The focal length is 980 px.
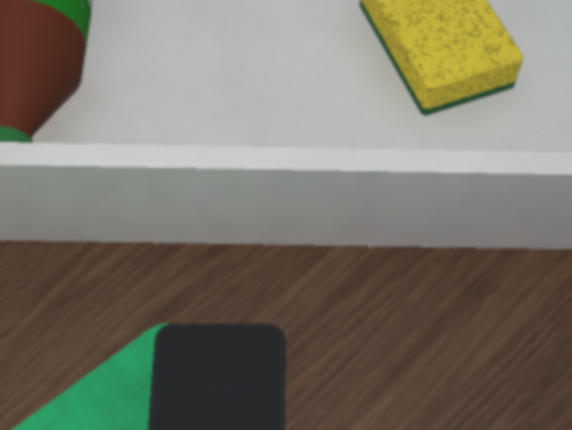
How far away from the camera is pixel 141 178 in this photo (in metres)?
0.497

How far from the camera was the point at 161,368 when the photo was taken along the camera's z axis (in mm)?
502

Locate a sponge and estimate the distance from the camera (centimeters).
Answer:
[439,31], 59.3 centimeters

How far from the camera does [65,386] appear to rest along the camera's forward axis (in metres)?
0.506

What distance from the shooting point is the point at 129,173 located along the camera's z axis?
0.493 meters

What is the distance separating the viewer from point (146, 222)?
53.3cm

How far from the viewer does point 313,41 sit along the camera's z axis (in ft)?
2.055

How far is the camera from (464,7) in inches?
23.76
